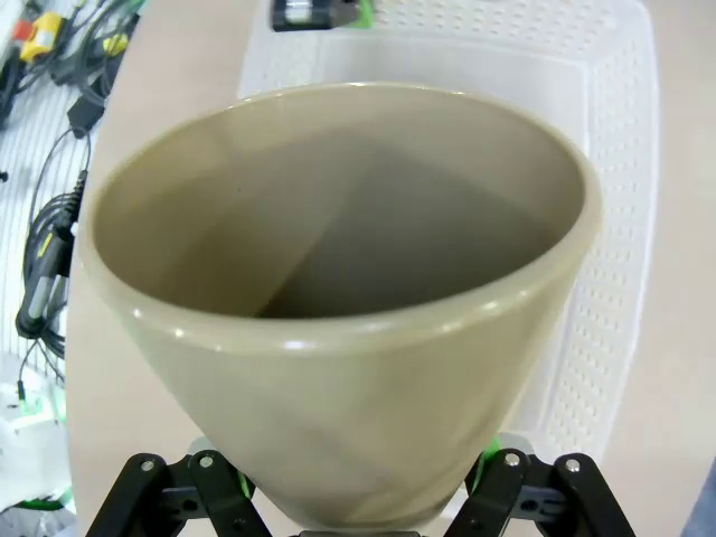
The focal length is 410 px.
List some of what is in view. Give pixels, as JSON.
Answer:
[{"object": "basket", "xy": [610, 223]}, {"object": "tan cup", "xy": [335, 280]}]

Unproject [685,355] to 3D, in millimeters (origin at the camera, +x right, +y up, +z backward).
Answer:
(239, -52, -229)

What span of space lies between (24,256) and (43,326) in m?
0.118

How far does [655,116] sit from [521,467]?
0.173 metres

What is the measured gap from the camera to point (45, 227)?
452 millimetres

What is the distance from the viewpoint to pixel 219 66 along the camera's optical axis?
0.284 m

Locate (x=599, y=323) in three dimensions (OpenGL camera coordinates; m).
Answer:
(0.132, -0.022, -0.199)

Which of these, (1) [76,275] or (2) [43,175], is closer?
(1) [76,275]

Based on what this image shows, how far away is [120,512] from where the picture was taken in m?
0.069

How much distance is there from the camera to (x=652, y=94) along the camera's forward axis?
14.7cm

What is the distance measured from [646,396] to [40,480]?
2.395 feet

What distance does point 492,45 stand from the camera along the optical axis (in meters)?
0.241

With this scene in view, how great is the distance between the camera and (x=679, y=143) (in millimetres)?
226

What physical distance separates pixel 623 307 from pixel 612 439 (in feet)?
0.430

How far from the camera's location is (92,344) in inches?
12.13

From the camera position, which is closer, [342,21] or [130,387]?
[342,21]

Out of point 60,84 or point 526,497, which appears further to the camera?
point 60,84

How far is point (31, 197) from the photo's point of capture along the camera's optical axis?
495 millimetres
